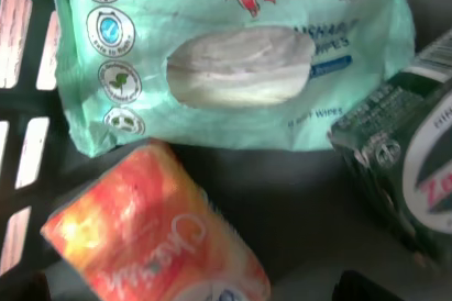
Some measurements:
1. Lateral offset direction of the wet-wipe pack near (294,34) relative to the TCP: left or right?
right
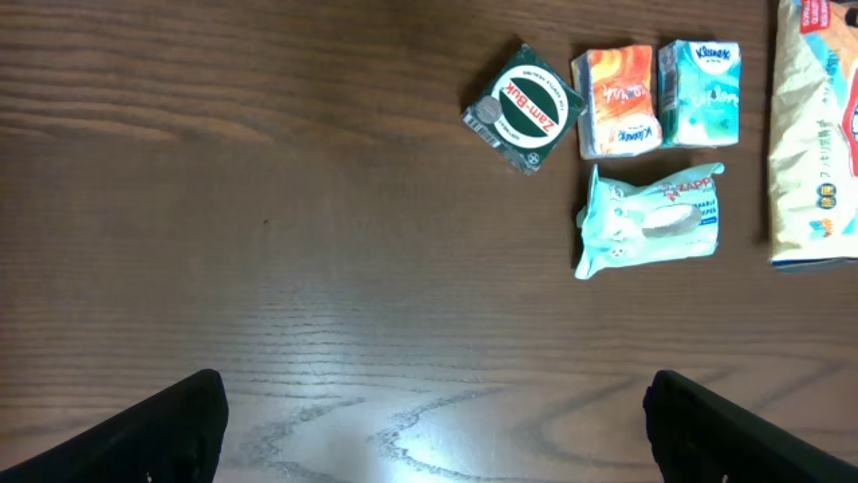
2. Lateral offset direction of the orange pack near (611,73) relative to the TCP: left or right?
right
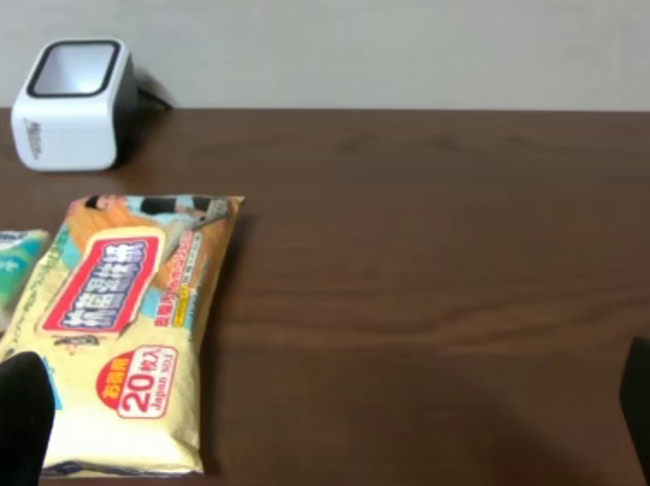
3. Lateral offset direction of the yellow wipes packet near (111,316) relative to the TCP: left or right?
left
